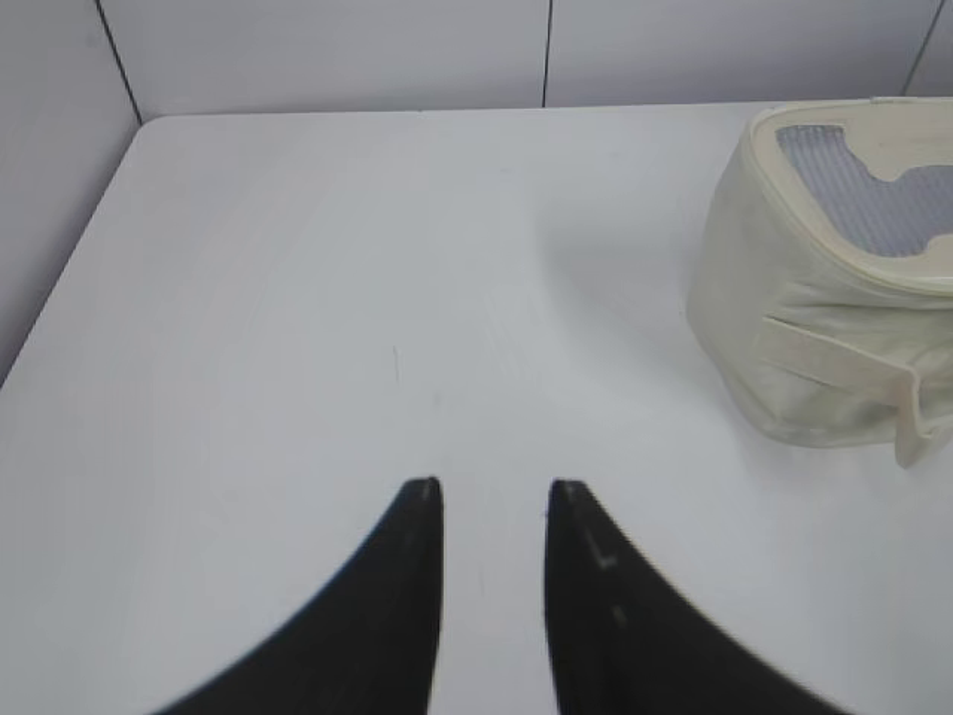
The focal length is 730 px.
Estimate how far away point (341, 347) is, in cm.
49.5
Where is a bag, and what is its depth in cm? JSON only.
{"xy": [834, 283], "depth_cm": 35.9}
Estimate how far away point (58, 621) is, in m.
0.364
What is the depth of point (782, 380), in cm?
41.5
